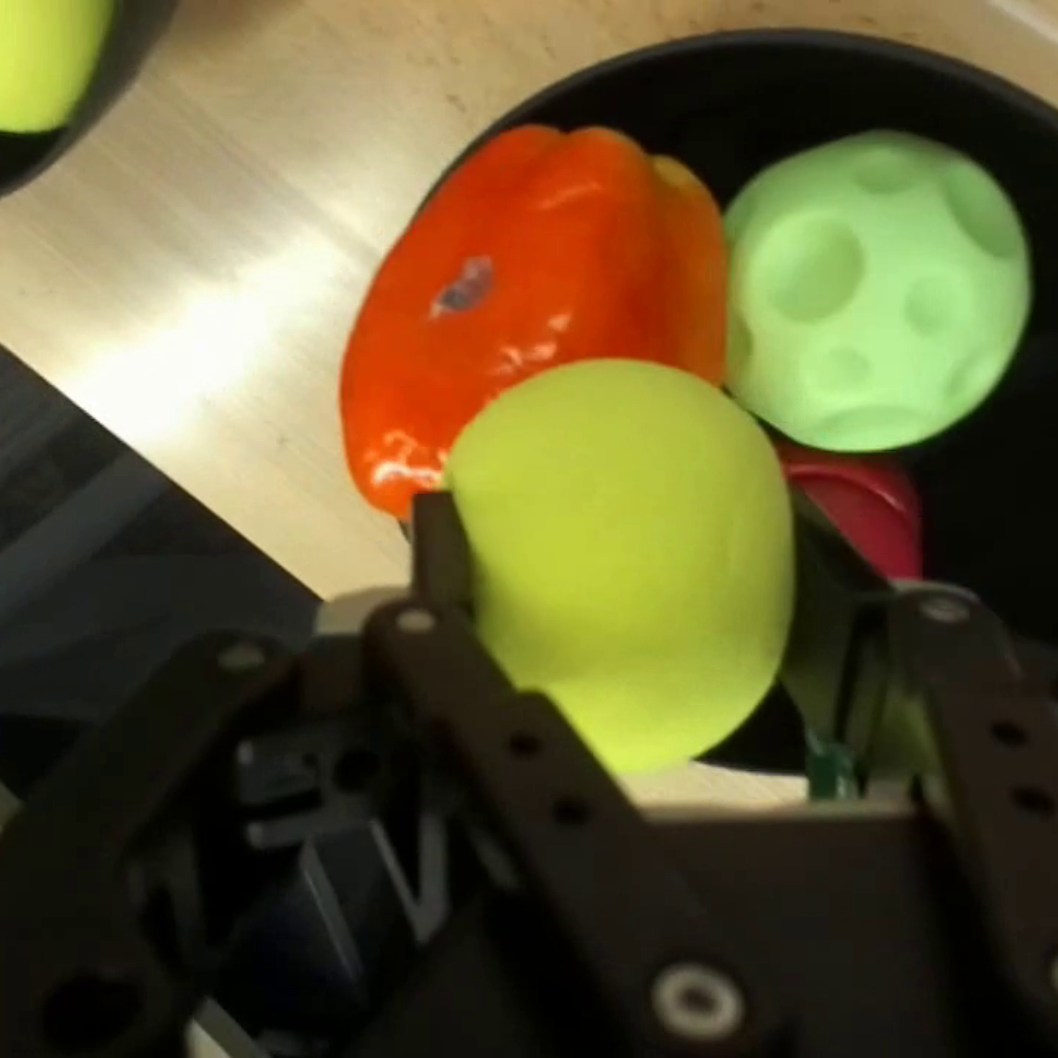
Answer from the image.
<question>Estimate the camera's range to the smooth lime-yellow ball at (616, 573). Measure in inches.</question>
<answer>~5.6 in</answer>
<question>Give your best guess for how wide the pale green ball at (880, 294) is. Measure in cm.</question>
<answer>~5.3 cm</answer>
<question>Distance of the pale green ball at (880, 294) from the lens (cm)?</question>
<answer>~18.9 cm</answer>
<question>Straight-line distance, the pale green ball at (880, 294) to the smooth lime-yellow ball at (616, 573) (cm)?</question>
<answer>~8.6 cm</answer>
